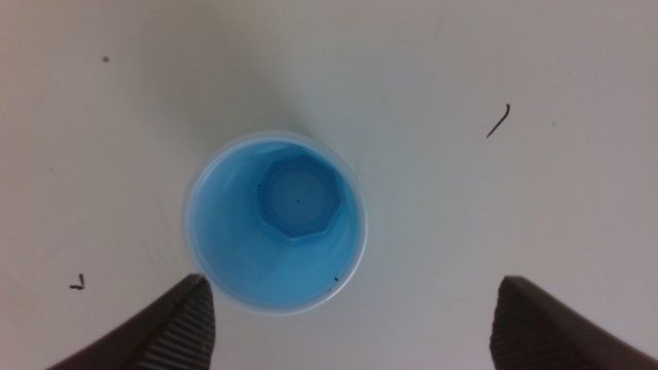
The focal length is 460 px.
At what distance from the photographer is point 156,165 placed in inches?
9.96

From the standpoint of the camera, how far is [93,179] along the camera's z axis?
0.839ft

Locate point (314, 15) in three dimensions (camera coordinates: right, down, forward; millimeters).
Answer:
(-4, -89, 241)

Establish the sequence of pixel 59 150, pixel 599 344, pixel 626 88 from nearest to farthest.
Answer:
pixel 599 344, pixel 626 88, pixel 59 150

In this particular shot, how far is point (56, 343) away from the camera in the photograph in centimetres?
26.6

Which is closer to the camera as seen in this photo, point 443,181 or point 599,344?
point 599,344

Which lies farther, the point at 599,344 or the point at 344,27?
the point at 344,27

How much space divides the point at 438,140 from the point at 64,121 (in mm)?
201

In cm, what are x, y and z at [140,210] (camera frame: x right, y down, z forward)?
(-10.0, 1.3, 25.6)

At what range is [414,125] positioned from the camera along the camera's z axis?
24.2 centimetres

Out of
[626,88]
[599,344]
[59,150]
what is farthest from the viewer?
[59,150]

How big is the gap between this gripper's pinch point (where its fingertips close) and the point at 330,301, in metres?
0.14

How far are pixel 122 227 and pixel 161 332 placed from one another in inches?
7.37

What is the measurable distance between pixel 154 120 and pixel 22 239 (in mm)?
103

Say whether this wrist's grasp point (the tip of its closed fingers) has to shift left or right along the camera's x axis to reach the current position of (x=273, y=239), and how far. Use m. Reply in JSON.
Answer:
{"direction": "left", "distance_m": 0.032}

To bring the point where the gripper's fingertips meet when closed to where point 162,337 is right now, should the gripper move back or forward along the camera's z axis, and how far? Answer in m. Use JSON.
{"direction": "back", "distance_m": 0.031}

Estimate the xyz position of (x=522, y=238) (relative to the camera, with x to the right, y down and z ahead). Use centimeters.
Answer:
(10.5, 2.7, 24.4)

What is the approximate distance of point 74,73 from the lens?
251mm

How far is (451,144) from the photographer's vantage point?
0.794 feet

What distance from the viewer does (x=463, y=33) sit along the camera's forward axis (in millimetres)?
237

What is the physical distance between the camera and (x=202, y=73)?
247mm

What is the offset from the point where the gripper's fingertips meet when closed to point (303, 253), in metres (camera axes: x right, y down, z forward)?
(-0.017, 0.003, 0.125)

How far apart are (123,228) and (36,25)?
0.12 m

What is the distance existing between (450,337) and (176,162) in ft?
0.58

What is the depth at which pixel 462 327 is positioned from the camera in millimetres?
251

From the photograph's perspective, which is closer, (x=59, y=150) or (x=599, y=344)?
(x=599, y=344)

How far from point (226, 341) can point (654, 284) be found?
23.0cm
